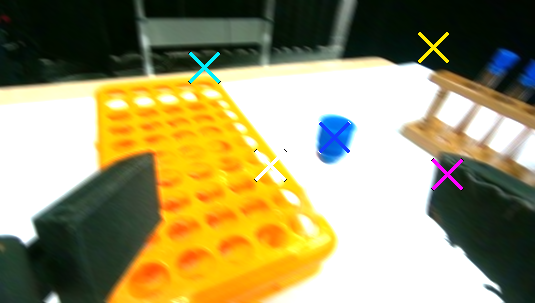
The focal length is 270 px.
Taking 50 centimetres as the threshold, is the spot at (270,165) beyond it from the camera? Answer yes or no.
no
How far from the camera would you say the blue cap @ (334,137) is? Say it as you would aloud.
twelve centimetres
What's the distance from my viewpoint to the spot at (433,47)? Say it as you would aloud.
one hundred twelve centimetres
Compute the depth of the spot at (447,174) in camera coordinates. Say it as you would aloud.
eight centimetres
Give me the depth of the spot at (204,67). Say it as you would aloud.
two hundred two centimetres
